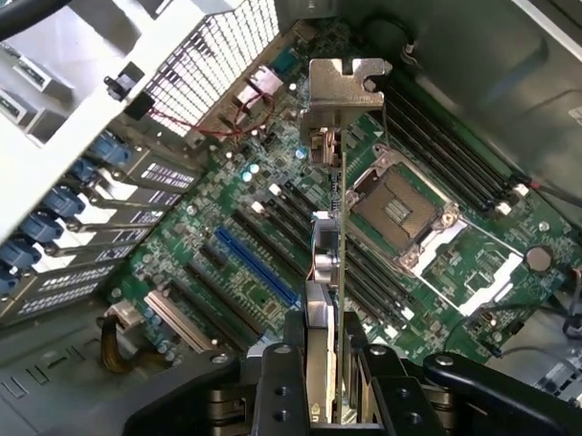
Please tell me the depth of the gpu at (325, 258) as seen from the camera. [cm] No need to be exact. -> 15 cm
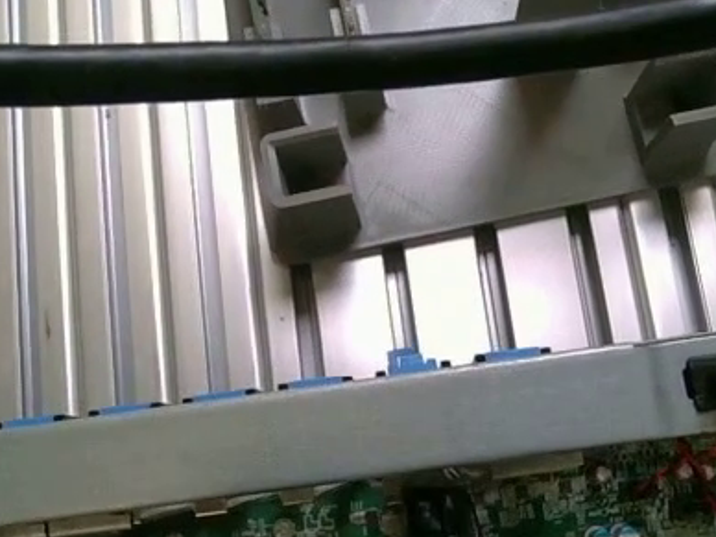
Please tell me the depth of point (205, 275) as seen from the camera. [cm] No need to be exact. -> 31 cm
